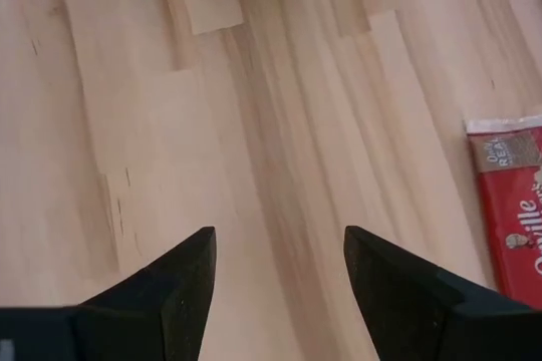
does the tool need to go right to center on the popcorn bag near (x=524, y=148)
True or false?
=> true
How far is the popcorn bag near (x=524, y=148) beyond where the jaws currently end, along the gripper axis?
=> Moving straight along its axis, the tool tip reaches the level of the popcorn bag near (x=524, y=148) after 13.1 centimeters.
